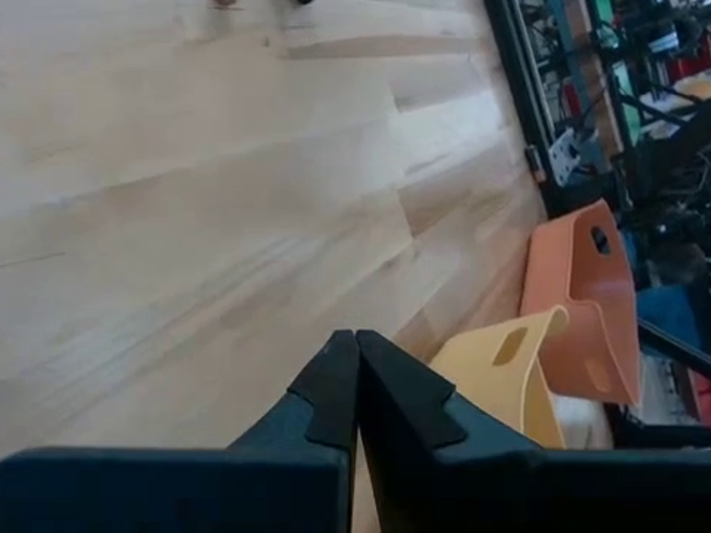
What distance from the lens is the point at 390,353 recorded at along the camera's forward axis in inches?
3.64

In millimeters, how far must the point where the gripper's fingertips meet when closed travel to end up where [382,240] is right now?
215

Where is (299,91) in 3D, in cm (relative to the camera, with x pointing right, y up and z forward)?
(-3.2, 10.1, 27.6)

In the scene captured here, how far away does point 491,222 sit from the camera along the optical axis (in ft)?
1.611

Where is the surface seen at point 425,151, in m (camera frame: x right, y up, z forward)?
(0.057, 0.094, 0.399)

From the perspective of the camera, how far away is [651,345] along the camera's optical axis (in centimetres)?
66.9

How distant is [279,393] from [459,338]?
164 mm

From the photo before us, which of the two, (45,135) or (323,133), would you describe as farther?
(323,133)

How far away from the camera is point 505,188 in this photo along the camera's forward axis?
54.5 cm

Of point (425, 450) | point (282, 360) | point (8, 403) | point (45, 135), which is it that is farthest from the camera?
point (282, 360)

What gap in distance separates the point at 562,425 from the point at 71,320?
0.542 metres

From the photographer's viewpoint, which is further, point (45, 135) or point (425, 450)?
point (45, 135)

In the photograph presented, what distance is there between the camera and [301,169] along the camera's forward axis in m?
0.264

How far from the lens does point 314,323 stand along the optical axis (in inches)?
9.89

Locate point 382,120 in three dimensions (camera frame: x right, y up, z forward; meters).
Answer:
(0.019, 0.105, 0.350)

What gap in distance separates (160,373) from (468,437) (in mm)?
145

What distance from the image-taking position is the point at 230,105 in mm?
229

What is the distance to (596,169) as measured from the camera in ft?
2.141

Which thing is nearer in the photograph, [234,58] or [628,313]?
[234,58]

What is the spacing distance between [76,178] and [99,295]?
0.043 metres

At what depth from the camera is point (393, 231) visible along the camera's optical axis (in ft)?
1.095

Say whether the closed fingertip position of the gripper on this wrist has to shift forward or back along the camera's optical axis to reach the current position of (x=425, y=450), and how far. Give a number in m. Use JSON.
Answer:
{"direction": "back", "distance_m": 0.049}

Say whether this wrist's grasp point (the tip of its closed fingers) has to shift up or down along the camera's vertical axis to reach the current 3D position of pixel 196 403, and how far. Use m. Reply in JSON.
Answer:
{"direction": "down", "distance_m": 0.034}

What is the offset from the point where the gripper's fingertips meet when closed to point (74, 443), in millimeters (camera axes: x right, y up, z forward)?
(-92, -37, 37)

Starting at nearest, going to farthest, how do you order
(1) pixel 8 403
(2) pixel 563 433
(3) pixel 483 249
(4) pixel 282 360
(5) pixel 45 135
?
1. (1) pixel 8 403
2. (5) pixel 45 135
3. (4) pixel 282 360
4. (3) pixel 483 249
5. (2) pixel 563 433

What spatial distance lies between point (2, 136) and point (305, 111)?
16.4cm
